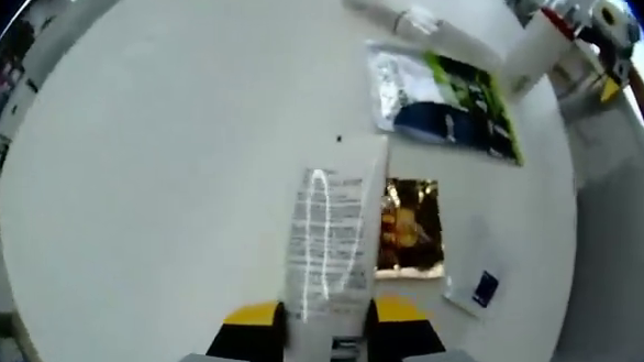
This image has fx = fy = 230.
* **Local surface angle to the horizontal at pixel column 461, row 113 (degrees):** 2
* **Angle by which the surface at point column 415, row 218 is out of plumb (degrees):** 89
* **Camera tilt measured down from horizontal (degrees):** 68
